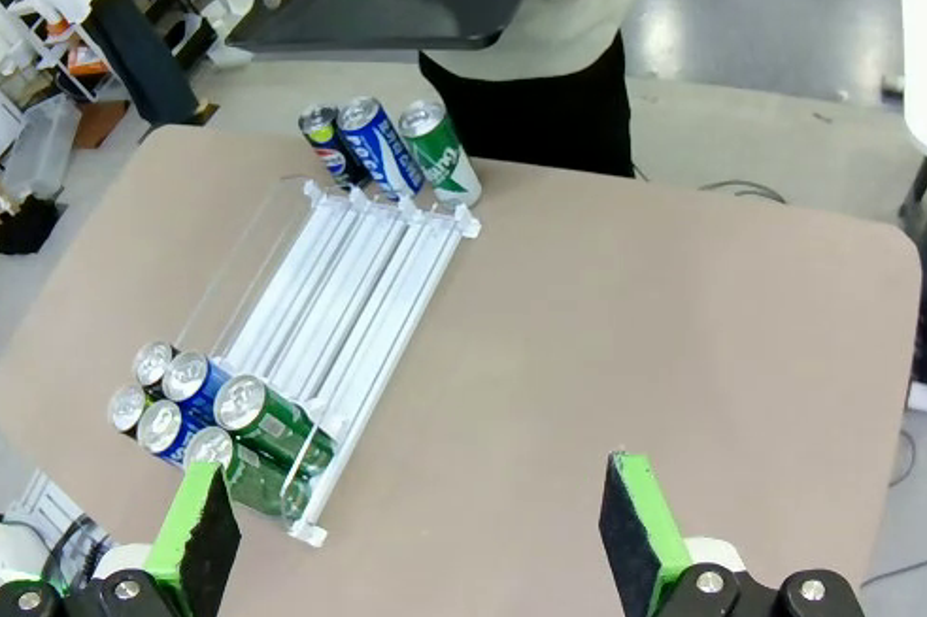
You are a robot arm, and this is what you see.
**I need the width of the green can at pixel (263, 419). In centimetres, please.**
About 5.0 cm.

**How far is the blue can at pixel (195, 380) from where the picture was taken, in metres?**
About 0.591 m.

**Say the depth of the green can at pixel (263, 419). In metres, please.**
About 0.553 m.

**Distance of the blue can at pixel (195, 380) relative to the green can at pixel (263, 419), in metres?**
About 0.086 m.

